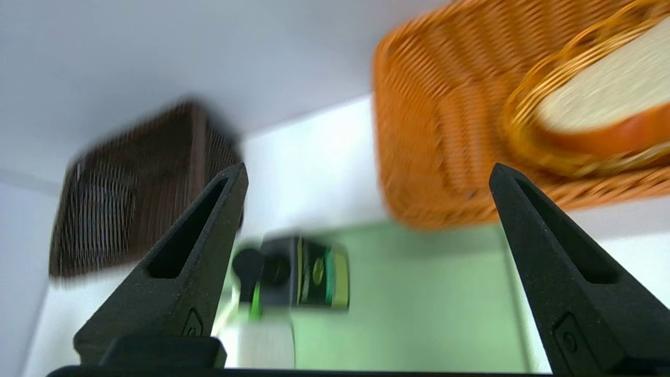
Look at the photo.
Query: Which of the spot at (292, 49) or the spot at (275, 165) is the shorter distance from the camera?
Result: The spot at (292, 49).
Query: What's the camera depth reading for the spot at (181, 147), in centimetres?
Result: 50 centimetres.
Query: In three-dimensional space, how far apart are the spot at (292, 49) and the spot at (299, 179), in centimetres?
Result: 16 centimetres.
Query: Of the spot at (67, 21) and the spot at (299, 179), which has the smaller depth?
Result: The spot at (67, 21).
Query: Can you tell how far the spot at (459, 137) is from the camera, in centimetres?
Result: 35 centimetres.
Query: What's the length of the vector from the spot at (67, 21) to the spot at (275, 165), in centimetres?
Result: 27 centimetres.
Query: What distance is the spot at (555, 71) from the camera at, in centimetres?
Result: 27 centimetres.
